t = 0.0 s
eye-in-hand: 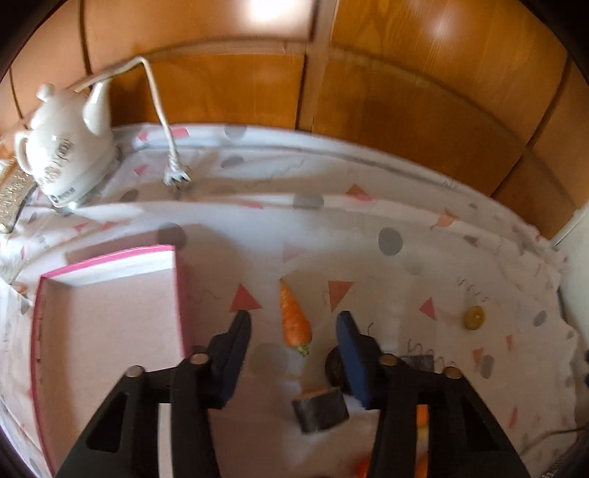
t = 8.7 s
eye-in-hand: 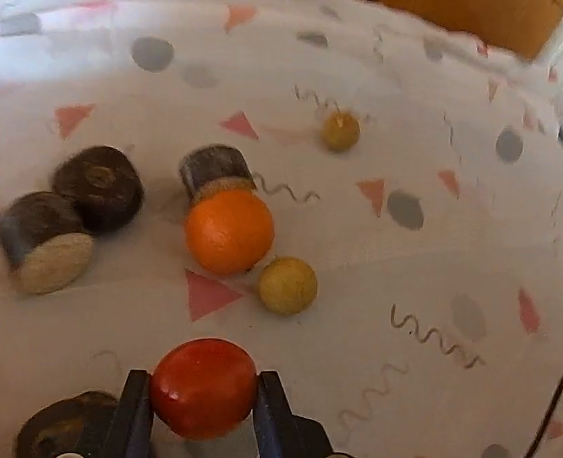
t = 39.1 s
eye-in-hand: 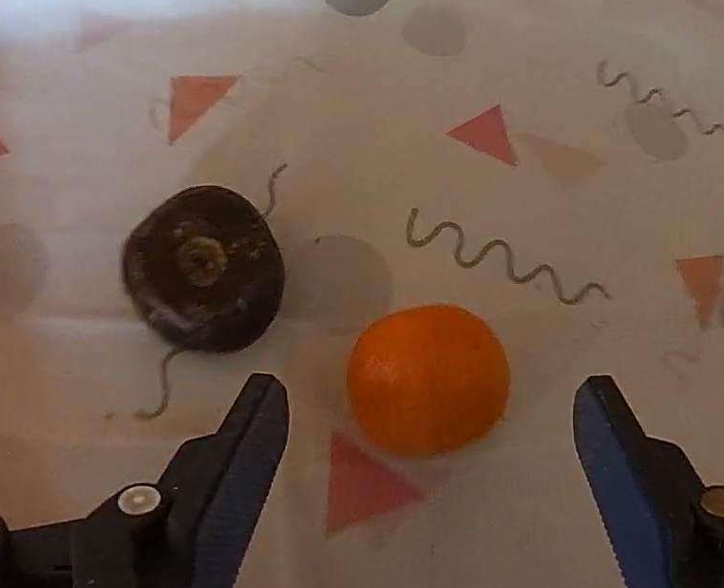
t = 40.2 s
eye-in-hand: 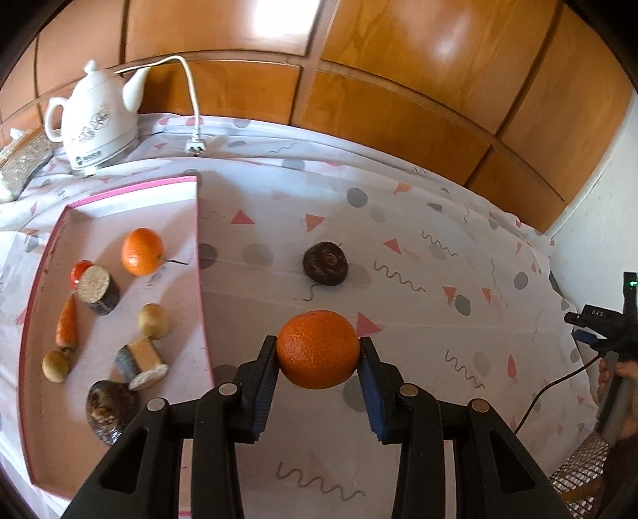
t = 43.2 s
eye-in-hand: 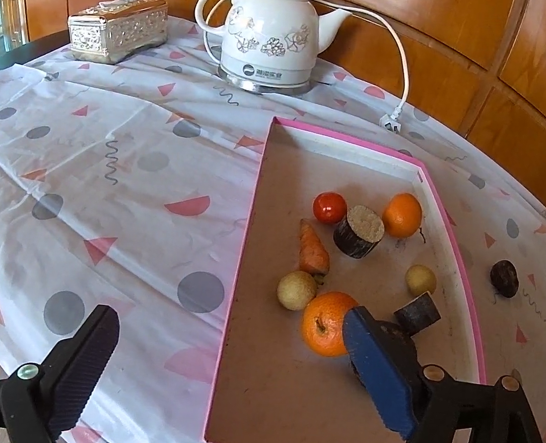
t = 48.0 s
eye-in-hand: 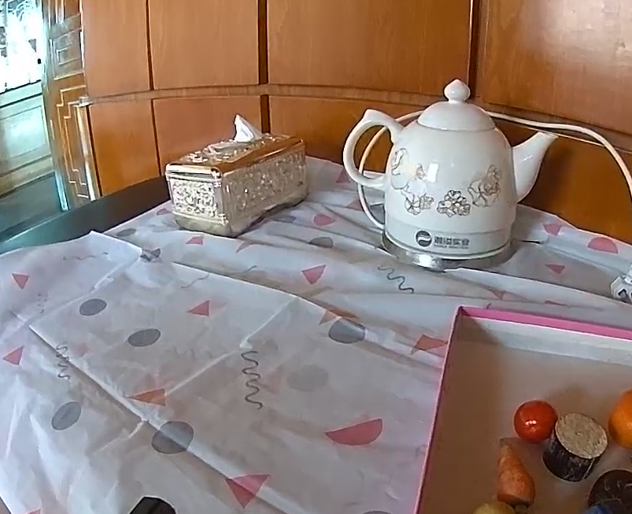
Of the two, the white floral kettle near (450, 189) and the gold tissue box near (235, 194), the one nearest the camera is the white floral kettle.
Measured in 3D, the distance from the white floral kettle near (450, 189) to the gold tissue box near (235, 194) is 27 centimetres.
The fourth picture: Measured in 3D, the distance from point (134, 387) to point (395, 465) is 20 centimetres.
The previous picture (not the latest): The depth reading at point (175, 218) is 23 centimetres.
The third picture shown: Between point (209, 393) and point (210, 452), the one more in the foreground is point (210, 452).
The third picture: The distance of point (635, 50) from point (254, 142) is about 17 centimetres.
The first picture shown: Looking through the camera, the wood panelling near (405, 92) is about 20 centimetres away.
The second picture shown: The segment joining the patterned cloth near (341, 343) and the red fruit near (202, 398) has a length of 10 centimetres.
